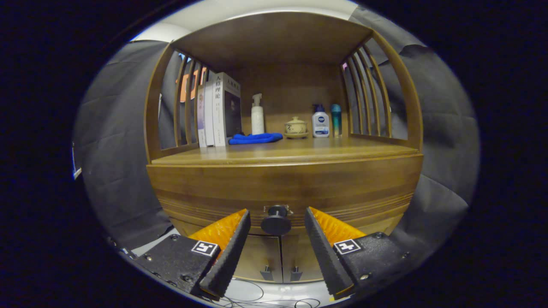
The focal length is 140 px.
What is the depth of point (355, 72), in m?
0.34
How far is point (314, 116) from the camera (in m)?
0.46
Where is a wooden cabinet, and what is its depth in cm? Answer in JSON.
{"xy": [282, 188], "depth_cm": 18.0}
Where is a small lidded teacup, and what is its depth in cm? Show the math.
Location: (295, 127)
Edges: (284, 127), (306, 127)
Size in pixels = 306 - 284 = 22 px
Actual size: about 7.4 cm
Distance from the camera = focal length * actual size / size in pixels = 140 * 7.4 / 22 = 47.1 cm
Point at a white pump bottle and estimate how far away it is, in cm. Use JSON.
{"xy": [257, 116], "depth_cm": 47.4}
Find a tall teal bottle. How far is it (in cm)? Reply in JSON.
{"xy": [336, 119], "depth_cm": 46.6}
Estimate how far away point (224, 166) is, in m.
0.18
